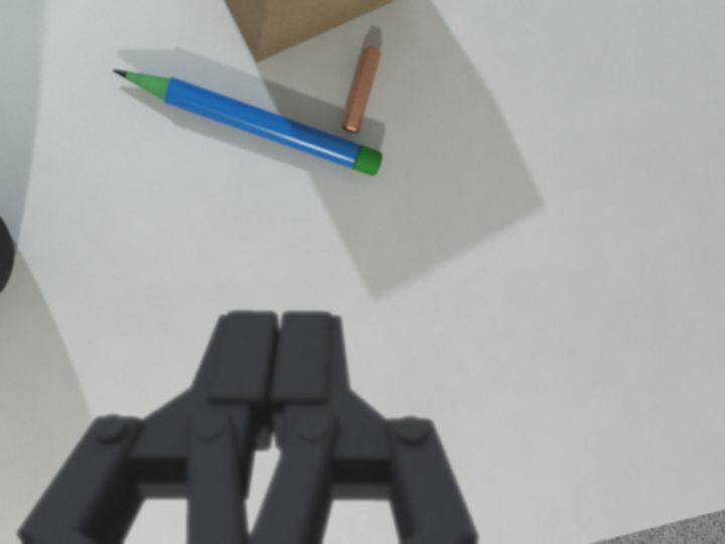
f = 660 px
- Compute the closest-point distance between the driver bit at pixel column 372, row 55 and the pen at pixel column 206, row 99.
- 0.4 centimeters
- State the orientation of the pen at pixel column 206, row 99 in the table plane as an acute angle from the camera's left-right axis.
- 17°
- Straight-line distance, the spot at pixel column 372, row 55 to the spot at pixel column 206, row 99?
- 6.9 centimeters
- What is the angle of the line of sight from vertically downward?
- 12°
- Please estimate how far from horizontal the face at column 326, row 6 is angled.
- 90°
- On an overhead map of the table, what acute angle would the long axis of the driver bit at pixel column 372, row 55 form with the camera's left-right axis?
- 74°
